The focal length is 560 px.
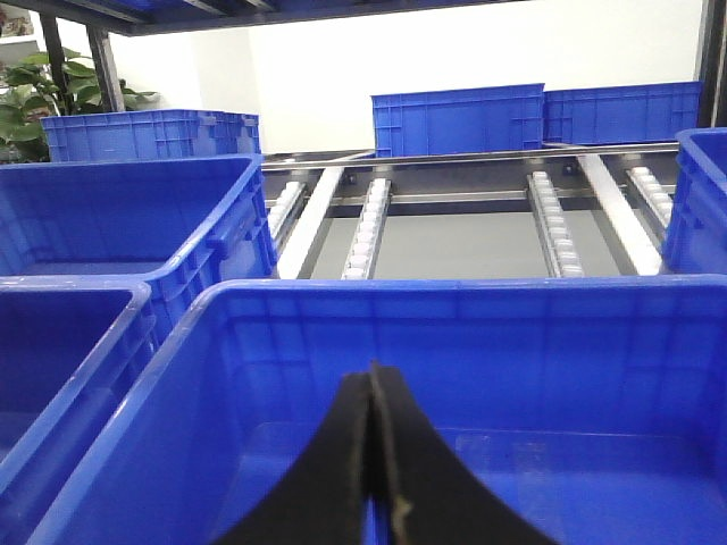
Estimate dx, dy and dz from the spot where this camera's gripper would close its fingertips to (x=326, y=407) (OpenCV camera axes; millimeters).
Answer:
(-35, 108, 415)

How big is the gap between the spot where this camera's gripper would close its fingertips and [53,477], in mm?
322

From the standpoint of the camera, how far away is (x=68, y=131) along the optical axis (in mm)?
1590

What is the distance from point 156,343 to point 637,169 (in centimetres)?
89.8

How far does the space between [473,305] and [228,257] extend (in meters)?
0.30

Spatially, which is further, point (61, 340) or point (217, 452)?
point (61, 340)

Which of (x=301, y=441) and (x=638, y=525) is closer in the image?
(x=638, y=525)

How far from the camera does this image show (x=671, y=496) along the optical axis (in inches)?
17.46

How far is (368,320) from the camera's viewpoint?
471 millimetres

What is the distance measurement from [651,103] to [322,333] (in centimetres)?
157.0

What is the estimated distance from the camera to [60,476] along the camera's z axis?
356 millimetres

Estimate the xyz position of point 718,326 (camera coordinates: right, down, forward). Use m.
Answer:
(0.272, 0.051, 0.428)

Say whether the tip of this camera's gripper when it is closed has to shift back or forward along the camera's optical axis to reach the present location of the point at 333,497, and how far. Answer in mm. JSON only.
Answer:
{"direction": "back", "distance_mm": 46}

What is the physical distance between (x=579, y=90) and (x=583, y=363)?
1465 mm

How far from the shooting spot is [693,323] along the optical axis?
431mm

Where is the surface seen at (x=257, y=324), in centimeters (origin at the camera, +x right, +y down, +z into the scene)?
(-9.0, 5.7, 49.1)

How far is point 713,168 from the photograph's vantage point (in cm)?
59.3

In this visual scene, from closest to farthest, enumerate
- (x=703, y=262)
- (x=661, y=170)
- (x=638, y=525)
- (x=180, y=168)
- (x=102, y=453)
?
(x=102, y=453)
(x=638, y=525)
(x=703, y=262)
(x=180, y=168)
(x=661, y=170)

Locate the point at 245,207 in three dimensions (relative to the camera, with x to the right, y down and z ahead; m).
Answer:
(-0.142, -0.065, 0.695)

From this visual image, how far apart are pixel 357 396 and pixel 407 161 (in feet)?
3.44

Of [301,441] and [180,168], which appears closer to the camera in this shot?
[301,441]

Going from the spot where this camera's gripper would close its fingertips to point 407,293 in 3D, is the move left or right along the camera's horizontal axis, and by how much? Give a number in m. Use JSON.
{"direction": "right", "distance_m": 0.035}

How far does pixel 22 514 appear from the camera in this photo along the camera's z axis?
326 mm

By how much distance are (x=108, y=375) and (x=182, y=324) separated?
6.3cm

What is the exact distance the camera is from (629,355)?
45.3cm

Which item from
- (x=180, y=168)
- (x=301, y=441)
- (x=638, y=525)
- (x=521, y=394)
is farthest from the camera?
(x=180, y=168)

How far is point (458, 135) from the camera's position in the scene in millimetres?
1462
